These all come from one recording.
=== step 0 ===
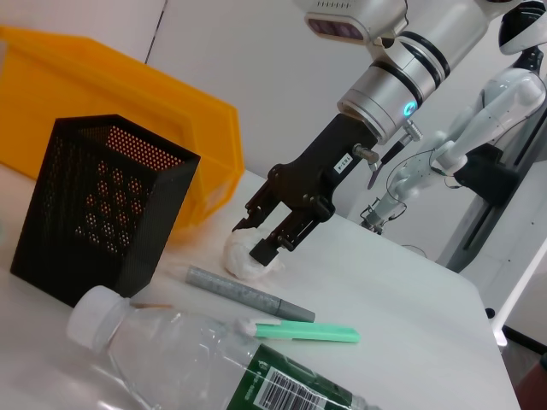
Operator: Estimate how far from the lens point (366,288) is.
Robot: 57.1 cm.
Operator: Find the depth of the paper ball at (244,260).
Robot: 45.8 cm.
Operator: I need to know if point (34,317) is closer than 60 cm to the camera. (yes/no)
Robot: Yes.
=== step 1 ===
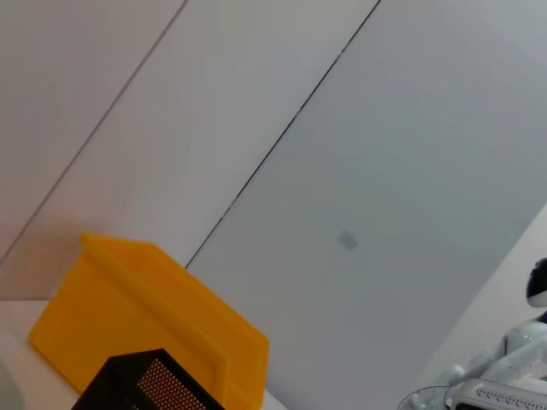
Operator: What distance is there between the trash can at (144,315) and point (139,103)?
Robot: 21.0 cm.
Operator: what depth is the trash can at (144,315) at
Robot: 46.4 cm.
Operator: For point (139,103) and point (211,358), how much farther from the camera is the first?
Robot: 8.5 cm.
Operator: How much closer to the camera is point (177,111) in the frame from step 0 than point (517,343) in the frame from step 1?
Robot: 140.3 cm.
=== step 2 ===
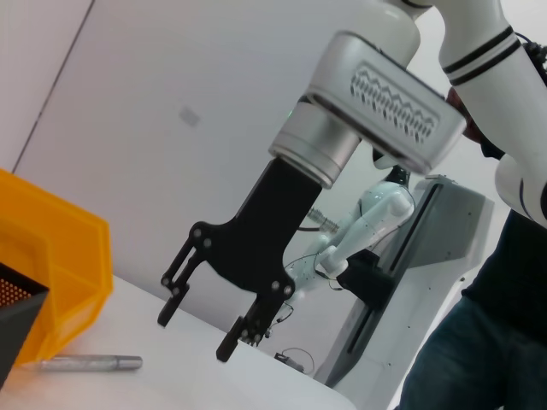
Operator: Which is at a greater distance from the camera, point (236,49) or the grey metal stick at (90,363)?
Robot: Point (236,49).
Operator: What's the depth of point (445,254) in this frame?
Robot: 192.1 cm.
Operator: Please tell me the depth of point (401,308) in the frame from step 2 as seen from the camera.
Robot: 196.7 cm.
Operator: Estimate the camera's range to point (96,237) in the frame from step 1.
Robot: 50.0 cm.
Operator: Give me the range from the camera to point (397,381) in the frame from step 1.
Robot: 79.9 cm.
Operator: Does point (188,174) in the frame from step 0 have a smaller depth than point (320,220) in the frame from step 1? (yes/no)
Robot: Yes.
